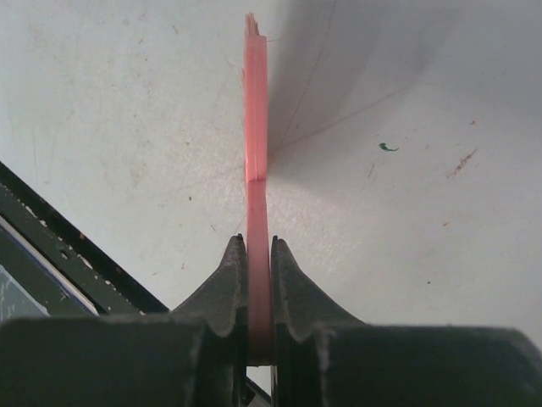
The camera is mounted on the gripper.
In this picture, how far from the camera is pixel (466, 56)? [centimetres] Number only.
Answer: 21.1
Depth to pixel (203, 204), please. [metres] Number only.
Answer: 0.319
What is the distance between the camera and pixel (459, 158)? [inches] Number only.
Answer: 8.9
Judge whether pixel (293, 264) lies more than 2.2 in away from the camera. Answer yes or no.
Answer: Yes
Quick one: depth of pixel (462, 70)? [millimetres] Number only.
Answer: 214
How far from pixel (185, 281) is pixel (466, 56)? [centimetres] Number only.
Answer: 28.9
